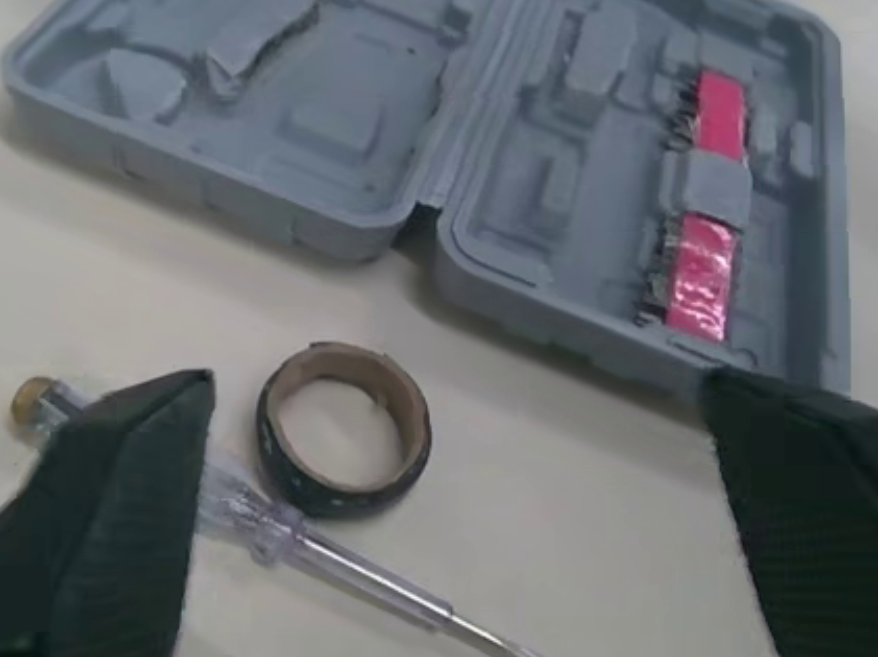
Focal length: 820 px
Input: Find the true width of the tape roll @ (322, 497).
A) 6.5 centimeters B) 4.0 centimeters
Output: B
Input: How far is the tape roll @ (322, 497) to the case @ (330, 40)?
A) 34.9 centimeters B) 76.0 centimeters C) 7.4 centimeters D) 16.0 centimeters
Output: D
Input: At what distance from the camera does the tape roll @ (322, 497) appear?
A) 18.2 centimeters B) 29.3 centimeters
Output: A
